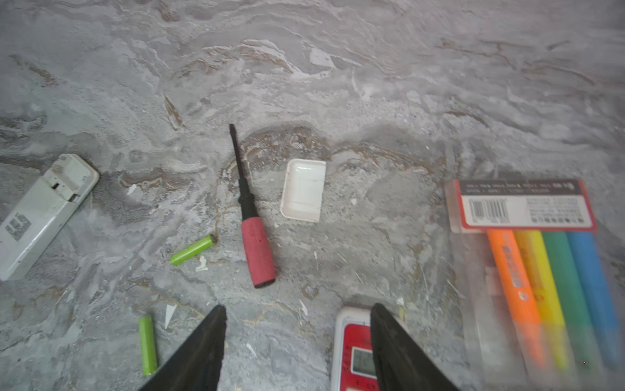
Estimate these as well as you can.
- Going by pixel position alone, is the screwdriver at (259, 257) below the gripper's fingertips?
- No.
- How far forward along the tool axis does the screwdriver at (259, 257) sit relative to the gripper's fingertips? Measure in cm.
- 7.9 cm forward.
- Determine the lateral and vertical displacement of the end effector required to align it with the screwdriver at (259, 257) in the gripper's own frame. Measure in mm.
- Shift 30 mm to the left and 41 mm down.
